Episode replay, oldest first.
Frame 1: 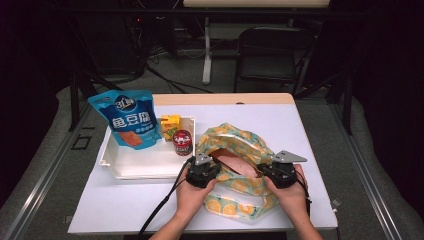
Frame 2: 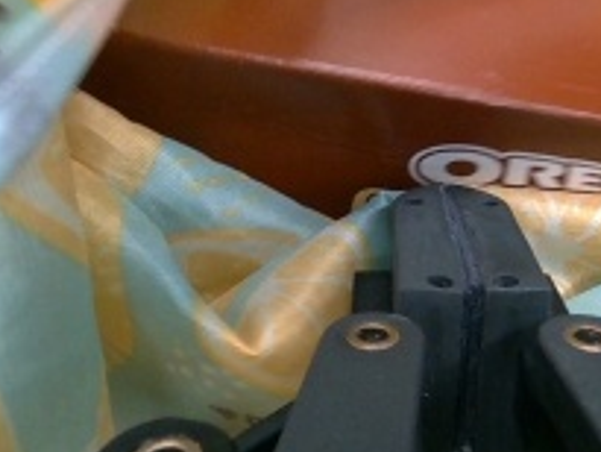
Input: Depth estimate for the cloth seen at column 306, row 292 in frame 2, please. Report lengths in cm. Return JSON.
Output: {"value_cm": 10.2}
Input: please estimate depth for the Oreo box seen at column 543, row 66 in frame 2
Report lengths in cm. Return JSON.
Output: {"value_cm": 11.0}
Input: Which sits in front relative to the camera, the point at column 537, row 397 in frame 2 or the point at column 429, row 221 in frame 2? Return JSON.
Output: {"value": "point at column 537, row 397 in frame 2"}
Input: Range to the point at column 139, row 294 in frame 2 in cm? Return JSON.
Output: {"value_cm": 9.8}
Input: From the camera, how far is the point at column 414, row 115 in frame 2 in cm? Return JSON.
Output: {"value_cm": 10.9}
